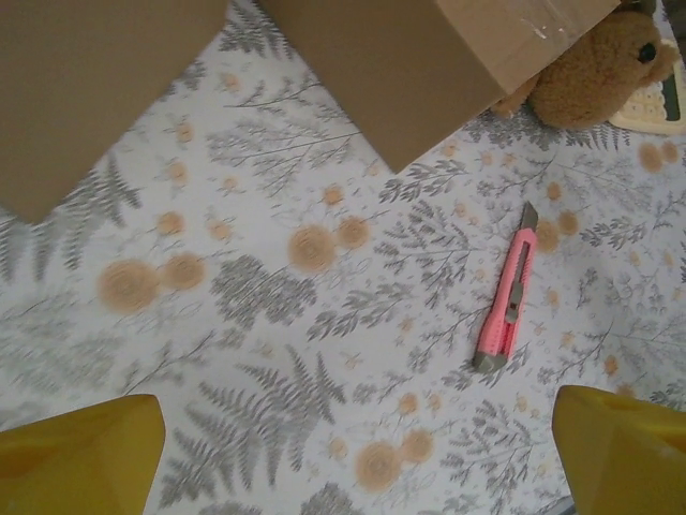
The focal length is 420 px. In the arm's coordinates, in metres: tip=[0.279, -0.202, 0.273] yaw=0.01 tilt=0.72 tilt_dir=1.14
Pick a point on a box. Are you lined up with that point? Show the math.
Box: at (413, 69)
Spot straight below the gripper: (240, 360)
Gap right in the image ≈ 0.100 m
Gap up in the image ≈ 0.202 m
Image right, in the arm's axes = (cos(yaw), sin(yaw)) = (cos(0.01), sin(0.01)) = (1.000, 0.010)
Image up, in the arm's axes = (-sin(yaw), cos(yaw)) = (-0.010, 1.000)
Move = gap right × image right + gap up × image up = 0.100 × (1.000, 0.010) + 0.202 × (-0.010, 1.000) = (0.098, 0.203) m
New position = tip + move = (0.279, -0.202) + (0.098, 0.203) = (0.377, 0.001) m
Length of the move = √(0.098² + 0.203²) = 0.225 m
Lined up (within 0.02 m)? 0.225 ≥ 0.02, so no
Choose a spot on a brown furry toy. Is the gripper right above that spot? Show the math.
Brown furry toy: at (623, 56)
Spot straight below the gripper: (240, 360)
Gap right in the image ≈ 0.327 m
Gap up in the image ≈ 0.270 m
Image right, in the arm's axes = (cos(yaw), sin(yaw)) = (cos(0.01), sin(0.01)) = (1.000, 0.010)
Image up, in the arm's axes = (-sin(yaw), cos(yaw)) = (-0.010, 1.000)
Move = gap right × image right + gap up × image up = 0.327 × (1.000, 0.010) + 0.270 × (-0.010, 1.000) = (0.324, 0.273) m
New position = tip + move = (0.279, -0.202) + (0.324, 0.273) = (0.603, 0.071) m
Length of the move = √(0.324² + 0.273²) = 0.424 m
Lined up (within 0.02 m)? 0.424 ≥ 0.02, so no
